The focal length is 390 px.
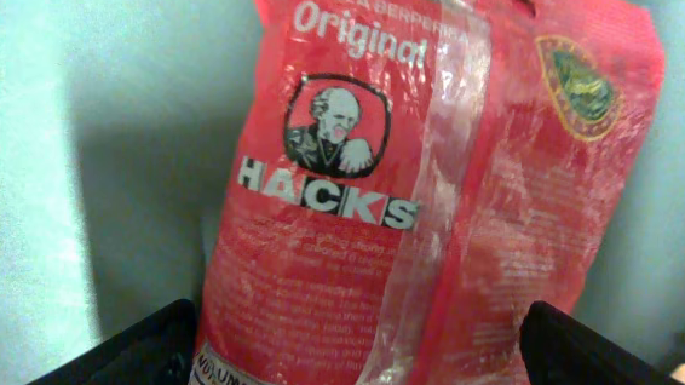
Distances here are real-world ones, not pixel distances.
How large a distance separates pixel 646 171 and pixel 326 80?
111 mm

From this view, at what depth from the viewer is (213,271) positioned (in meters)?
0.077

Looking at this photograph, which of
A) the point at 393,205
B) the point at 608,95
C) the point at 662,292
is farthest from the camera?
the point at 662,292

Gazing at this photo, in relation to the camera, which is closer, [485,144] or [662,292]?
[485,144]

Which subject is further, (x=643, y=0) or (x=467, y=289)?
(x=643, y=0)

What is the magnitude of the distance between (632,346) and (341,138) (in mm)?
129

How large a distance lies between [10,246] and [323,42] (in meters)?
0.078

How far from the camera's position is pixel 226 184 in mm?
91

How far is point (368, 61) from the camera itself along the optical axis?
67 mm

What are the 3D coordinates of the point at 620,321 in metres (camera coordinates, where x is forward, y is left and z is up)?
(0.125, -0.091, -0.042)

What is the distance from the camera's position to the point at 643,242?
0.122 m

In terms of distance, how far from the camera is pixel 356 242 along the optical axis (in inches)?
2.73

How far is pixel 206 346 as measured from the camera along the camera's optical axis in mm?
79

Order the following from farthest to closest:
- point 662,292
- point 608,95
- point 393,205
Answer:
point 662,292 > point 608,95 > point 393,205

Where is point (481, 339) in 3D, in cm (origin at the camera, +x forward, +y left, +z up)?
(8.8, -3.1, -3.3)

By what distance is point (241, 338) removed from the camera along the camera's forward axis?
0.072 meters

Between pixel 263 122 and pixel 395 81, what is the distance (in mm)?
24

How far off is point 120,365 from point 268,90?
5.4cm

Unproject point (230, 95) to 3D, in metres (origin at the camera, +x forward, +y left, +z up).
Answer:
(0.087, 0.025, 0.022)

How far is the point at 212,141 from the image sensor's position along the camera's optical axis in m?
0.088

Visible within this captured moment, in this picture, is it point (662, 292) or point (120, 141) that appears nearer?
point (120, 141)

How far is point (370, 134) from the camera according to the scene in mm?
67

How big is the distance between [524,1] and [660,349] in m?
0.122
